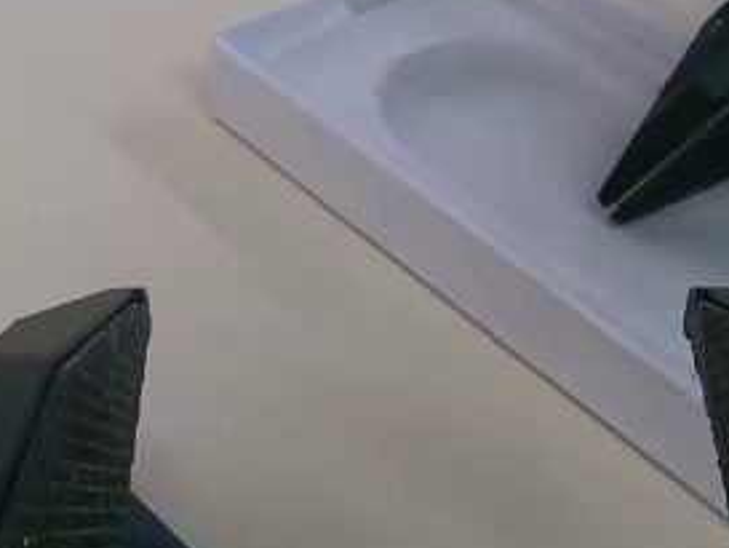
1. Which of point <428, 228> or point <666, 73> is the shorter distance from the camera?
Point <428, 228> is closer to the camera.
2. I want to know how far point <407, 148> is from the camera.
233 mm or so.
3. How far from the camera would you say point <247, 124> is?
241 mm, roughly.
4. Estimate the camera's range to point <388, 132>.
Around 235 mm.
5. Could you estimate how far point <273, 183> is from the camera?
That's 238 mm.
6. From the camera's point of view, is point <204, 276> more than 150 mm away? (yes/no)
yes
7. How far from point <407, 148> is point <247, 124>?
Looks like 38 mm.
